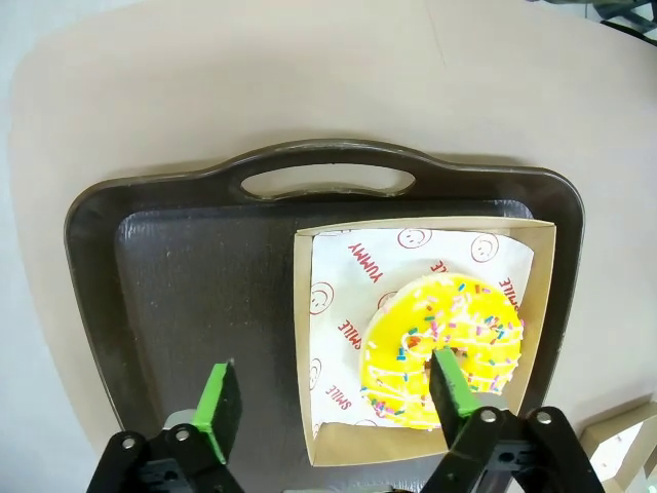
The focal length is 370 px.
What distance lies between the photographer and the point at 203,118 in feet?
0.590

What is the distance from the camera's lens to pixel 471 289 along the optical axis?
17.4 cm

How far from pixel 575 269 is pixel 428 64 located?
14.0cm

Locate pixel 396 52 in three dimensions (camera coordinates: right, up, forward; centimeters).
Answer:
(3.6, 10.4, 17.4)

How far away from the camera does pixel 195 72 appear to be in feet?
0.566

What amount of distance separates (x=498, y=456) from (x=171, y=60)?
0.734 feet

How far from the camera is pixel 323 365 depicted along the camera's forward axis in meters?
0.202

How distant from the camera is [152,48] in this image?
0.548 ft

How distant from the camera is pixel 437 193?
7.30 inches

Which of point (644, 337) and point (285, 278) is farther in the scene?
point (644, 337)

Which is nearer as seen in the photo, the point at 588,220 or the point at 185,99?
the point at 185,99

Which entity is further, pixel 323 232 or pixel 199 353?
pixel 199 353

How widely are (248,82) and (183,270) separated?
0.358 ft

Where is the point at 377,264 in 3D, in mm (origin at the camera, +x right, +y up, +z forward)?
(25, -6, 185)

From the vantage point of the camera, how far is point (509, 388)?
197 millimetres

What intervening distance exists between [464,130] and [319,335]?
5.34 inches

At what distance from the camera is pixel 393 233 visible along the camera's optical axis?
0.181 meters

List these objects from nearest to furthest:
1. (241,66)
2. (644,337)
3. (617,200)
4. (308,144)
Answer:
(308,144), (241,66), (617,200), (644,337)

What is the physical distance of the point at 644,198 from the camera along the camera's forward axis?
0.199m

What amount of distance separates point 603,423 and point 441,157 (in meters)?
0.305

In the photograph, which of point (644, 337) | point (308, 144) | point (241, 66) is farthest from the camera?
point (644, 337)

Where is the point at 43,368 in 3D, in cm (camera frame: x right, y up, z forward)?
(-22.6, -9.3, 22.4)

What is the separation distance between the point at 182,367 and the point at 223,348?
33 mm
